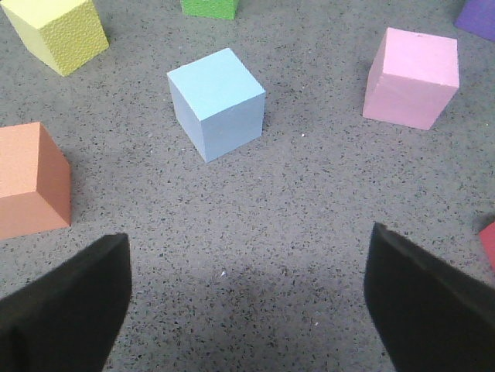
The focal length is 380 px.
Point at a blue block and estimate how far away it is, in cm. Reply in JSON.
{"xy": [217, 96], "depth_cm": 30.1}
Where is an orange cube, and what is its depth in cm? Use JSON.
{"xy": [35, 168], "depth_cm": 26.3}
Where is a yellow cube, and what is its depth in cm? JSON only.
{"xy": [60, 31], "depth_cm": 35.8}
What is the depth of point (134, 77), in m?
0.39
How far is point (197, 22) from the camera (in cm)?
43.8
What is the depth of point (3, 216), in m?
0.27
